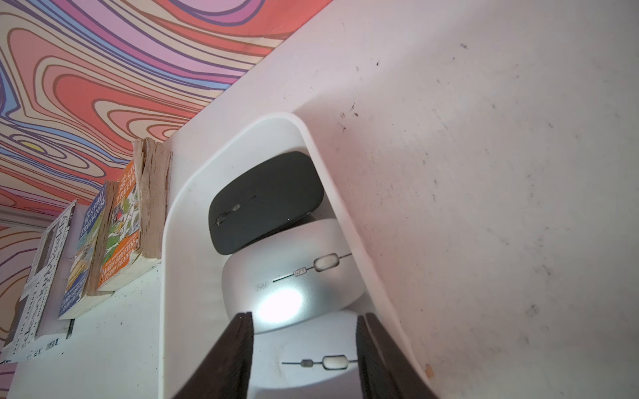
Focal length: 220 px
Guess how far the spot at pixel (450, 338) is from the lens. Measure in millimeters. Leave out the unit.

132

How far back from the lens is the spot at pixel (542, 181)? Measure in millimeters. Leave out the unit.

133

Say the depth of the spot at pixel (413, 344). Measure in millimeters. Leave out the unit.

140

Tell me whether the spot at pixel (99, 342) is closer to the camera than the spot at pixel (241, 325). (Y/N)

N

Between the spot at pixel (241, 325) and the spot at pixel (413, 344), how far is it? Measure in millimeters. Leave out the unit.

114

